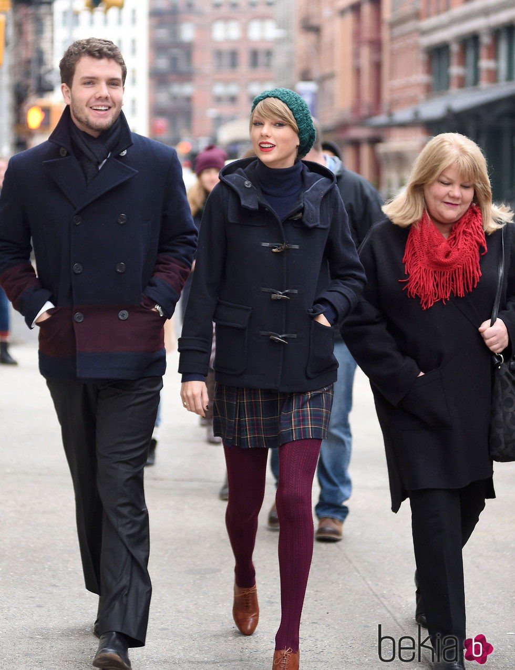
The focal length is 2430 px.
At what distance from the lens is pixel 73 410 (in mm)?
8791

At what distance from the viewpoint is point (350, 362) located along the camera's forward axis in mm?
12657

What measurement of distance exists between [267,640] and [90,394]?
1.29 m

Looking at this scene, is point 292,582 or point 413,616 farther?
point 413,616

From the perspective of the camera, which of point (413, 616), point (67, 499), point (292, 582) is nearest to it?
point (292, 582)

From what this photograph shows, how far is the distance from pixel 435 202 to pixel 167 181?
38.6 inches

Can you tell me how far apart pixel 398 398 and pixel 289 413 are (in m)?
0.40

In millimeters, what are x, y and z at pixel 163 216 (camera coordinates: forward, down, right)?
(8962, -437, -347)

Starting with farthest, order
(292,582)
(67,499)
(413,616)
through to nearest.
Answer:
(67,499) → (413,616) → (292,582)

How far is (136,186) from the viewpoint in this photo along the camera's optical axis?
872 cm

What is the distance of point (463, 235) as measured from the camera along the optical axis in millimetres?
8807

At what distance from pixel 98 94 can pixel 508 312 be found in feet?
5.50

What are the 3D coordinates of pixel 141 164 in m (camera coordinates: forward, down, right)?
(8.76, -0.61, -0.42)

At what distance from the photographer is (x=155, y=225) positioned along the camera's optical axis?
8.86 meters

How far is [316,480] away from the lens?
1593 centimetres

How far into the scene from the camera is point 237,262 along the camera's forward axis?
8729mm

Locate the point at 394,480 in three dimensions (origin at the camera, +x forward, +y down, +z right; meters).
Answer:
(8.99, 0.54, 0.51)

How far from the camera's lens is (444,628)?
27.9ft

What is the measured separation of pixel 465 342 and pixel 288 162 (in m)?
0.91

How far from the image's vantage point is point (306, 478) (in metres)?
8.55

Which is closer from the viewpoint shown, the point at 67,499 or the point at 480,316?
the point at 480,316

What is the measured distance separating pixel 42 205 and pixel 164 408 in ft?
40.1

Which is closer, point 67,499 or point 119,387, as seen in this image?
point 119,387
